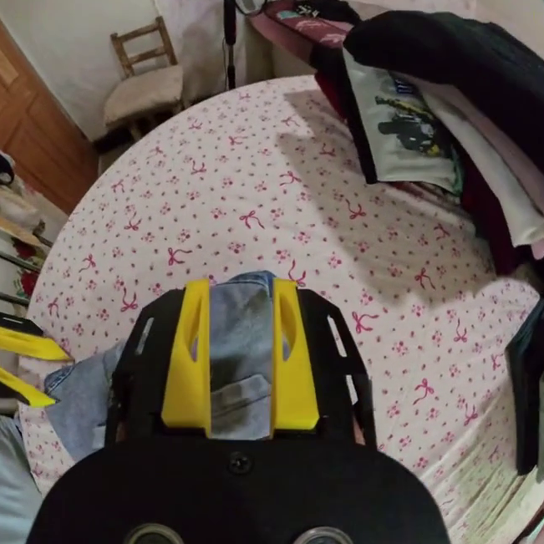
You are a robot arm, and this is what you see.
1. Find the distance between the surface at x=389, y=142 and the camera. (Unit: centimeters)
Approx. 29.6 cm
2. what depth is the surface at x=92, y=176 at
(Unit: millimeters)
Approx. 1400 mm
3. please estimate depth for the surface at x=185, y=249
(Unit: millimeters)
Approx. 318 mm
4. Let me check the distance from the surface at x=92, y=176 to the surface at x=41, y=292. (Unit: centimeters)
Approx. 167.7 cm
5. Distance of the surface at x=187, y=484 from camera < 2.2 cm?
No
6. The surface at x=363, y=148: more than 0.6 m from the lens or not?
No
